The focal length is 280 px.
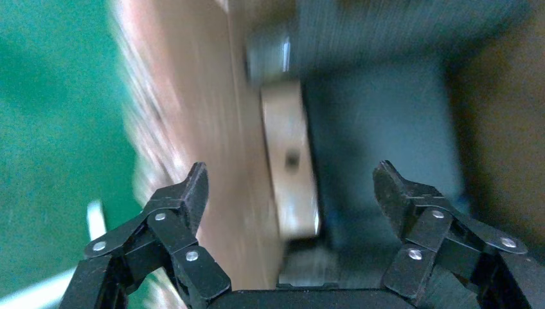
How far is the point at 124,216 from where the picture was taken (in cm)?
39.3

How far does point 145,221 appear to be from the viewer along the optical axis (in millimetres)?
112

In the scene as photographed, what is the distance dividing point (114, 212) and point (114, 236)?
342 millimetres

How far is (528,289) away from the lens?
0.251 ft

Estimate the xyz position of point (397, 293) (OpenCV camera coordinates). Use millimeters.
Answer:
(33, 36, 73)

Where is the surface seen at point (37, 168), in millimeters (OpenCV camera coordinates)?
(-353, 17, 415)

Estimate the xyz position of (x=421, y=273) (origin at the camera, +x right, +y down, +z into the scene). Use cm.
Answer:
(4.2, 3.3, 7.9)

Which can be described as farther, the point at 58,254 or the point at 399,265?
the point at 58,254

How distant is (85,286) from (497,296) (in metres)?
0.13

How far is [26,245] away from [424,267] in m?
0.57

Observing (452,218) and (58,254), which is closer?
(452,218)

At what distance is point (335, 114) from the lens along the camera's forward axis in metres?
0.34

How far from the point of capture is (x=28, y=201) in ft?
1.40

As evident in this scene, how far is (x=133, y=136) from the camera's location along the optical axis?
1.236ft

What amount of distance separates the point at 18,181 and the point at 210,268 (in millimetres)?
505

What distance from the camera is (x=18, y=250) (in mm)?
440

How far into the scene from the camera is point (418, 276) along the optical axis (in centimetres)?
7.8

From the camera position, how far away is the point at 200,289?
77mm

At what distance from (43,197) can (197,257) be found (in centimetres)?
46.3

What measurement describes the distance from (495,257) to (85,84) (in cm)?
46.1
